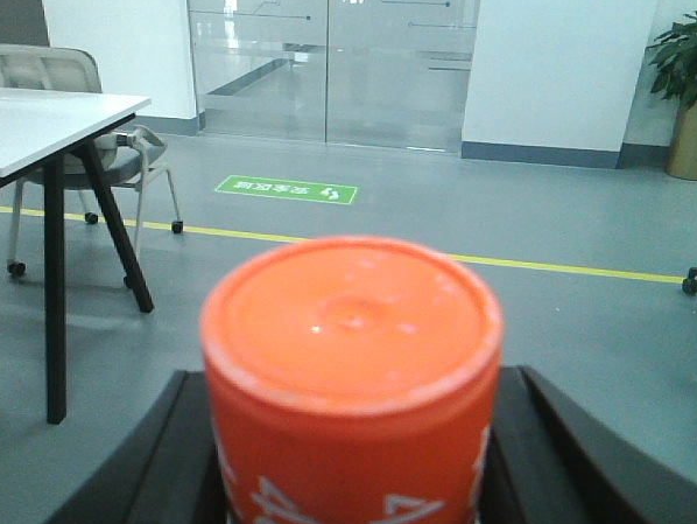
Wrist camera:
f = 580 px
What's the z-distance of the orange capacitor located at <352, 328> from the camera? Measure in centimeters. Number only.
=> 8.4
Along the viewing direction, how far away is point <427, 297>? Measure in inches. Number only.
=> 3.6
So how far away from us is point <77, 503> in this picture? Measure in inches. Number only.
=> 2.9
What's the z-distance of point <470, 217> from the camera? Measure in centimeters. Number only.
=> 292.6
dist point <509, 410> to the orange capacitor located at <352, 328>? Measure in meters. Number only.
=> 0.030
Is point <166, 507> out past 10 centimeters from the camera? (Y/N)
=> N
